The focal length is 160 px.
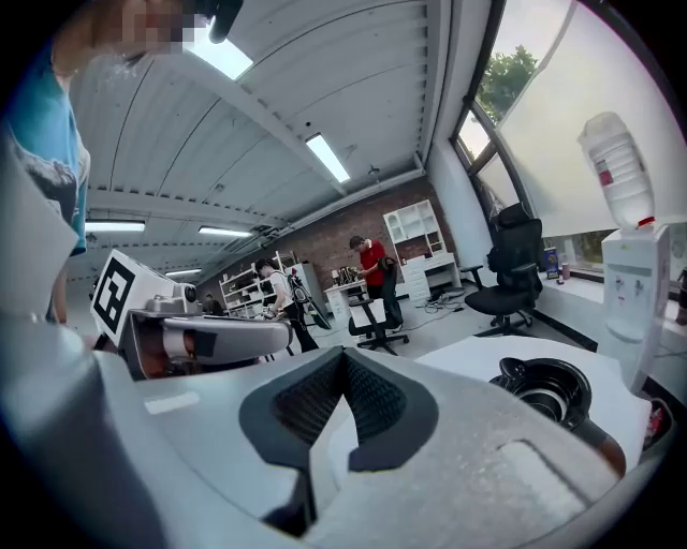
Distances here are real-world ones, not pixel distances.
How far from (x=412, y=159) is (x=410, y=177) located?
39.6cm

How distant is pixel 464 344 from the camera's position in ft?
1.440

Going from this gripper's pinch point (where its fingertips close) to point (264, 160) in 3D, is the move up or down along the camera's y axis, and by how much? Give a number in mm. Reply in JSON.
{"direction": "up", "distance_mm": 1596}

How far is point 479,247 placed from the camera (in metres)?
2.055

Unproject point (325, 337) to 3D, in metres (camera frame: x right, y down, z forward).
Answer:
(-0.301, 1.201, 2.757)

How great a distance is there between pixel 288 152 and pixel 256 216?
188.2 cm

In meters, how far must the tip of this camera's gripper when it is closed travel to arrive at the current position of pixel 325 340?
2.780

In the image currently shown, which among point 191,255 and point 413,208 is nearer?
point 413,208

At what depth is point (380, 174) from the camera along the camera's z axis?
3.195 m

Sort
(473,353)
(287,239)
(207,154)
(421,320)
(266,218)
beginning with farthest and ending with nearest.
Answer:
(287,239) > (266,218) > (421,320) > (207,154) > (473,353)

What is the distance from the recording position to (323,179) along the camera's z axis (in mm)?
2856

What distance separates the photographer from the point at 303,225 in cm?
405.4

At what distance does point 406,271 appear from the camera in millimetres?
2891

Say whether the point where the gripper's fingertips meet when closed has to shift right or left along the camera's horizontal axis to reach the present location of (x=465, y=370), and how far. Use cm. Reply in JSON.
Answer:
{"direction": "right", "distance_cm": 33.7}

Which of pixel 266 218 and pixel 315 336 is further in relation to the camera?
pixel 266 218

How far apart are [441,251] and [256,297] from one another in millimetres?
4914

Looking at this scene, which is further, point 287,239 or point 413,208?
point 287,239

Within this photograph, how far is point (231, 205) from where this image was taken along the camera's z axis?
2.608m

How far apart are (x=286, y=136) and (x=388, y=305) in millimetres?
2193

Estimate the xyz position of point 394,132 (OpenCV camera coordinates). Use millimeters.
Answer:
(799, -2127, 2001)

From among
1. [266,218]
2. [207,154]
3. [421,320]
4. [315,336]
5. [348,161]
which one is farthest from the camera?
[266,218]

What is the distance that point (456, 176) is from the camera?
2.000m

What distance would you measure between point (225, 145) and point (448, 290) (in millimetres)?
4051

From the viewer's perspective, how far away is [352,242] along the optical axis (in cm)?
217.3

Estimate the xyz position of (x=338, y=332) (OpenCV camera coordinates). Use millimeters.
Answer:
(-72, 1126, 2782)

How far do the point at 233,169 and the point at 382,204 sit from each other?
2900mm

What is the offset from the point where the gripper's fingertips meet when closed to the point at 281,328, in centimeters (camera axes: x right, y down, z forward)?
(-4.4, -0.4, 2.0)
